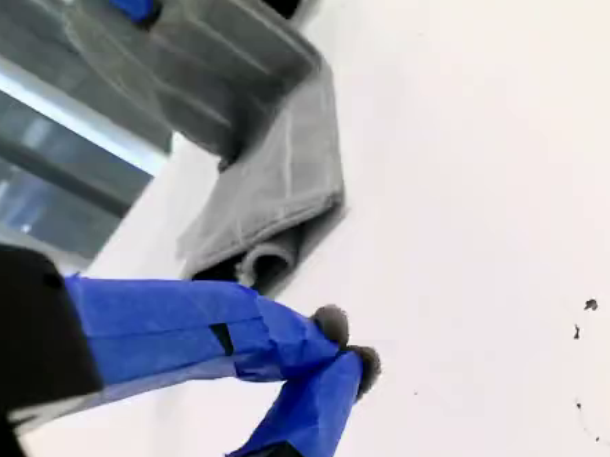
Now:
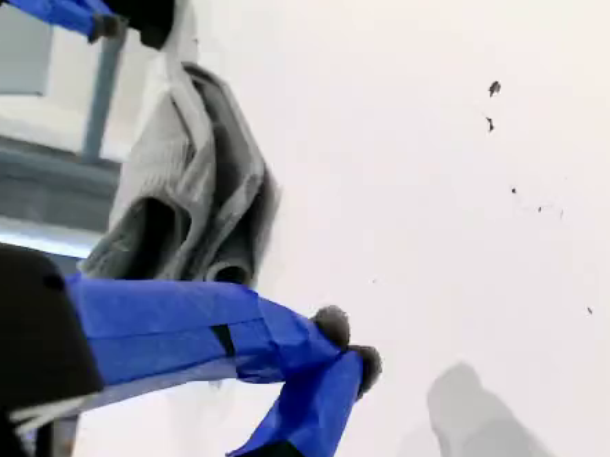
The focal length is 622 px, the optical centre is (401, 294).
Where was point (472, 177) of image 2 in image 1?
[542, 368]
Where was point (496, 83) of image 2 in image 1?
[593, 301]
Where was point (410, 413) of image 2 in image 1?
out of view
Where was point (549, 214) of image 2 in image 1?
[605, 450]
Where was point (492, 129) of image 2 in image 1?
[576, 337]
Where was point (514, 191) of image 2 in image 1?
[576, 405]
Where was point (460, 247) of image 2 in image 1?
[508, 422]
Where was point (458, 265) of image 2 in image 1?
[501, 437]
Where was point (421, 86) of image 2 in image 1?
[524, 254]
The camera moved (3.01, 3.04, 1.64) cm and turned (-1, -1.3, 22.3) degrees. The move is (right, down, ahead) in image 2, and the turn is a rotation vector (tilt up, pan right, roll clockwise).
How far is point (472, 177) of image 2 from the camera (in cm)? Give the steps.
Match in image 1: (542, 368)
Lens distortion: small
Without the rotation = (542, 368) rotated by (1, 1.3, -22.3) degrees = (572, 296)
Disparity in y = 296 - 177 = 119 px
Pixels from centre = 296 - 294 = 2 px
Depth = (focal length × move down - pixels from centre × move ahead) / disparity = (622 × 3.04 - 2 × 1.64) / 119 = (1890.88 - 3.28) / 119 = 1887.6 / 119 = 15.9 cm
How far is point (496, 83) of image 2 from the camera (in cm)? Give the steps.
Match in image 1: (593, 301)
Lens distortion: small
Without the rotation = (593, 301) rotated by (1, 1.3, -22.3) degrees = (594, 214)
Disparity in y = 214 - 83 = 131 px
Pixels from centre = 214 - 294 = -80 px
Depth = (focal length × move down - pixels from centre × move ahead) / disparity = (622 × 3.04 - (-80) × 1.64) / 131 = (1890.88 - (-131.2)) / 131 = 2022.08 / 131 = 15.4 cm
